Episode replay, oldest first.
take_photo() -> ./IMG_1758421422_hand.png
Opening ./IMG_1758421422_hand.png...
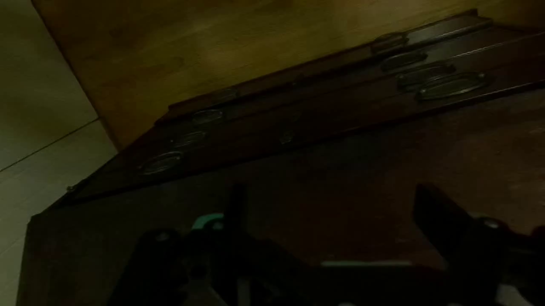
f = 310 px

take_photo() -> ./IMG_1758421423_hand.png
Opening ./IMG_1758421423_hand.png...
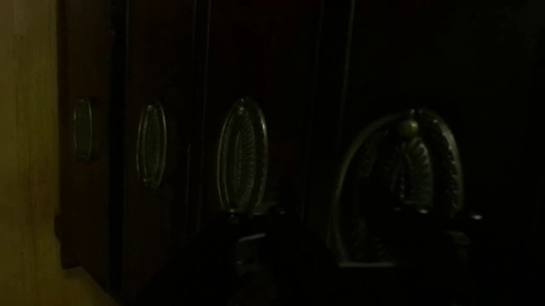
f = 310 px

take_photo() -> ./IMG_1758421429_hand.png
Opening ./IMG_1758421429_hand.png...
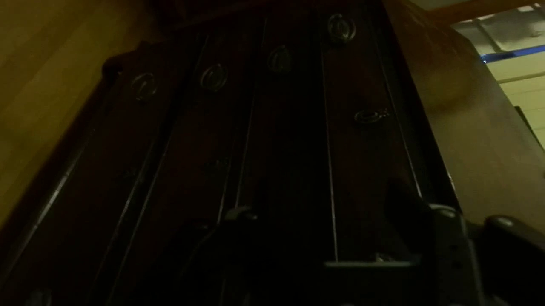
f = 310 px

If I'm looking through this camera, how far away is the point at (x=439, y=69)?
58.1 centimeters
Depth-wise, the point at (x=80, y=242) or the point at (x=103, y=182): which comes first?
The point at (x=80, y=242)
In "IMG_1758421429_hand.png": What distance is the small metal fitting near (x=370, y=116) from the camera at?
47.6 centimeters
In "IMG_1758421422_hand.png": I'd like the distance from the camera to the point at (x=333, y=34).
113.5 centimeters
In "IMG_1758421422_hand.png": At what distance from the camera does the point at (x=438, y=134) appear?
39.8 centimeters
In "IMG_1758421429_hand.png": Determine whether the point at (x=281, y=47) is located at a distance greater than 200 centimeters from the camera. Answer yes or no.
No
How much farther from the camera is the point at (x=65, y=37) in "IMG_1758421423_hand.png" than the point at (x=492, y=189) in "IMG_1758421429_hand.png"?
12.9 centimeters
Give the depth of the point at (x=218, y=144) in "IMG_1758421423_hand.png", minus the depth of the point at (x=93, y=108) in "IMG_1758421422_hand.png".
-112.4 centimeters
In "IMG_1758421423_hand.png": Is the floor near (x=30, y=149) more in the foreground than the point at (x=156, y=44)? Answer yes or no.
No
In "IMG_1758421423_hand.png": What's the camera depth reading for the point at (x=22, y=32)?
60.2 centimeters
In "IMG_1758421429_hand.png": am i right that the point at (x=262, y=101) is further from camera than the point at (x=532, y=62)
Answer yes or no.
No
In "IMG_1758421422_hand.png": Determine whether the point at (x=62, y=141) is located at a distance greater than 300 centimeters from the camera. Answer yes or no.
No
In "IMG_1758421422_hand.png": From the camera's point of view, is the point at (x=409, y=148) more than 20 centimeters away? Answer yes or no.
Yes
